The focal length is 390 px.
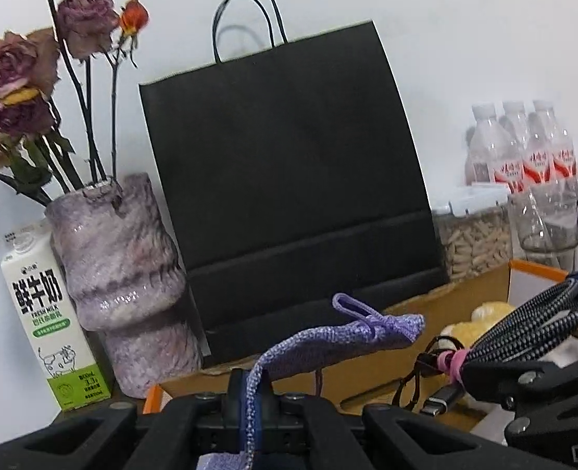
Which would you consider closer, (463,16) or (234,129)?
(234,129)

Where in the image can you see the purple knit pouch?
[336, 342]

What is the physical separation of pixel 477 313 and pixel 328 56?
279 mm

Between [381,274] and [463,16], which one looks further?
[463,16]

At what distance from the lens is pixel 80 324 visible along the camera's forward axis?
38.2 centimetres

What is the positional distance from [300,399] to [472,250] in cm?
36.8

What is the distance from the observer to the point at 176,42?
45.6 cm

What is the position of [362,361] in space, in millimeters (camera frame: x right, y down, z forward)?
(61, 101, 301)

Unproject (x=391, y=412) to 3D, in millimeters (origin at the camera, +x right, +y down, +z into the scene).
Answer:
(27, 43, 88)

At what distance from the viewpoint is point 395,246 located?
392mm

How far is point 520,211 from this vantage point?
414 mm

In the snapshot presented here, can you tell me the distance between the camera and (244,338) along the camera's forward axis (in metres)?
0.390

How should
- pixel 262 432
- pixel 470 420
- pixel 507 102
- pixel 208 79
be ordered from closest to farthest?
1. pixel 262 432
2. pixel 470 420
3. pixel 208 79
4. pixel 507 102

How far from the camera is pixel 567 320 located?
0.435 ft

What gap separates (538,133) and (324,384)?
0.477 meters

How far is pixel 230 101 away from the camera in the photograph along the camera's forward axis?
375mm

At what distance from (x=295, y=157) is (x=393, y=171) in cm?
9.9

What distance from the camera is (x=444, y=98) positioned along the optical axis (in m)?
0.495
